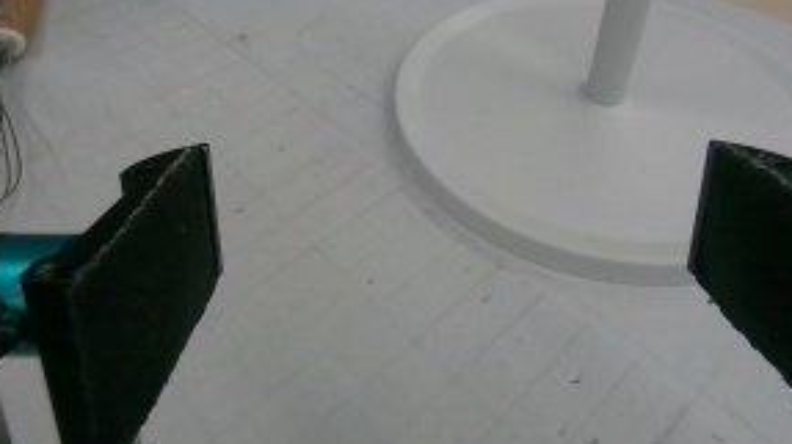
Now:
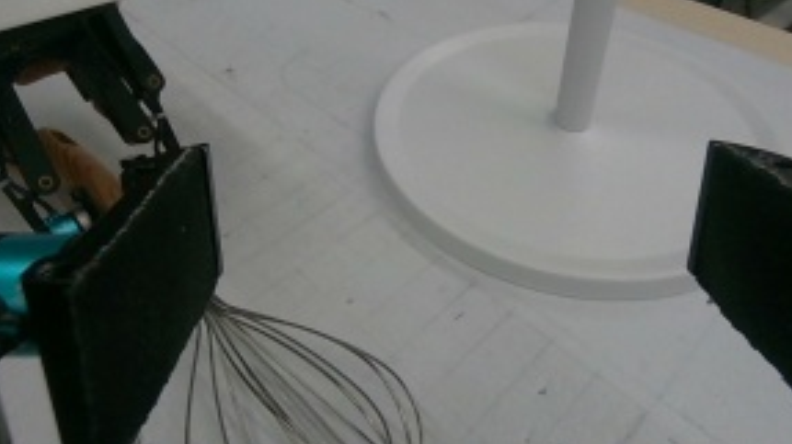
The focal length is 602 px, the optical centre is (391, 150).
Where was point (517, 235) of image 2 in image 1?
[548, 215]
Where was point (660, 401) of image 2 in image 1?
[702, 394]
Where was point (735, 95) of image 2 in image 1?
[778, 69]
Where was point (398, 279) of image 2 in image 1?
[421, 259]
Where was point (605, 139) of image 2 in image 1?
[641, 114]
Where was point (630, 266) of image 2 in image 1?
[670, 249]
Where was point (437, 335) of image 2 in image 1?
[463, 318]
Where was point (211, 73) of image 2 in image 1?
[223, 39]
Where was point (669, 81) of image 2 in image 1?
[707, 53]
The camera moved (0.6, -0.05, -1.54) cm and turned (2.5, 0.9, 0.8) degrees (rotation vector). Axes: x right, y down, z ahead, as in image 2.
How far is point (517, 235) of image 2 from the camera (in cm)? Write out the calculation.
Same point in image 1: (548, 215)
Lens distortion: small
Without the rotation = (548, 215) rotated by (-2.5, -0.9, -0.8) degrees = (540, 239)
Disparity in x = 540 - 517 = 23 px
Pixels from centre = 540 - 391 = 149 px
Depth = (focal length * move right - pixels from centre * move ahead) / disparity = (602 * 0.6 - 149 * (-1.54)) / 23 = (361.2 - (-229.46)) / 23 = 590.66 / 23 = 25.7 cm
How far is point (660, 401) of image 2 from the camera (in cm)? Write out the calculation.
Same point in image 1: (702, 394)
Lens distortion: small
Without the rotation = (702, 394) rotated by (-2.5, -0.9, -0.8) degrees = (699, 419)
Disparity in x = 699 - 660 = 39 px
Pixels from centre = 699 - 391 = 308 px
Depth = (focal length * move right - pixels from centre * move ahead) / disparity = (602 * 0.6 - 308 * (-1.54)) / 39 = (361.2 - (-474.32)) / 39 = 835.52 / 39 = 21.4 cm
